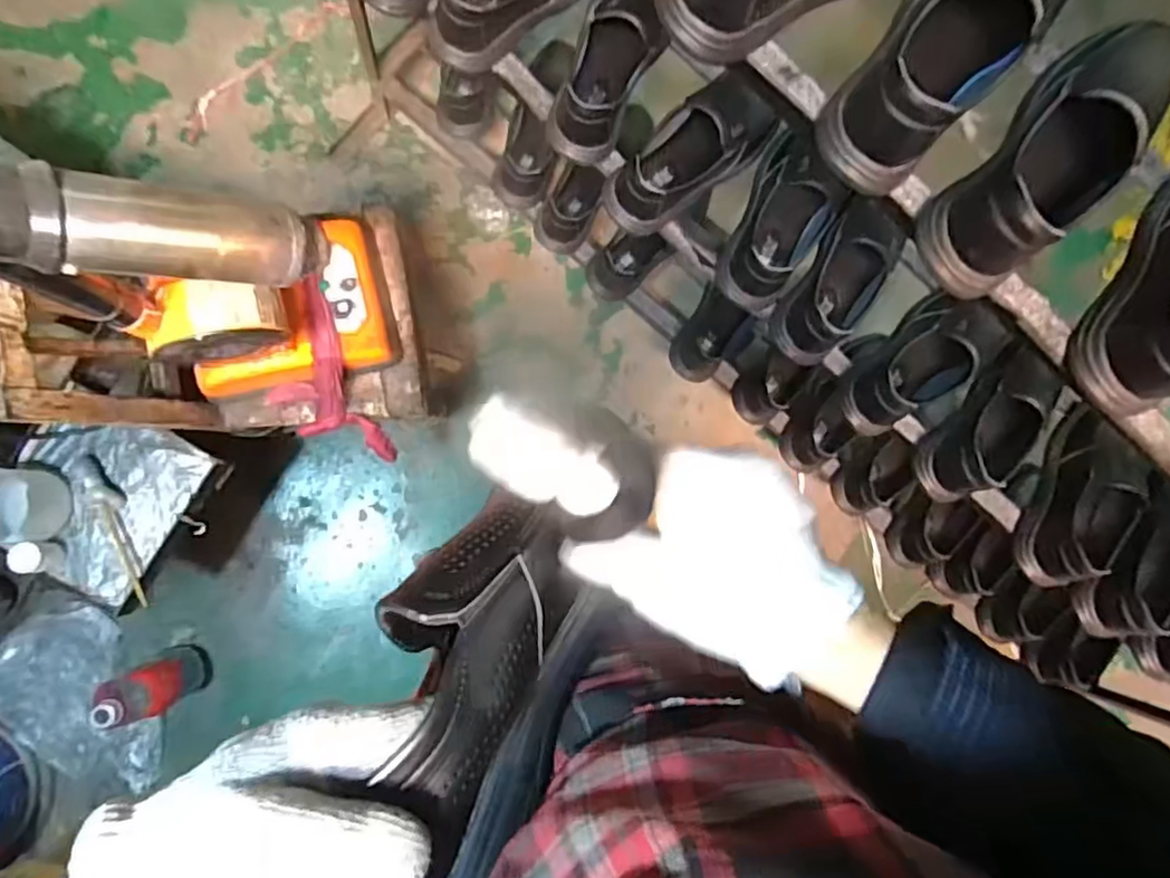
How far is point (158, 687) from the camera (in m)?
0.963
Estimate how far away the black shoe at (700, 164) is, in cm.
81.3
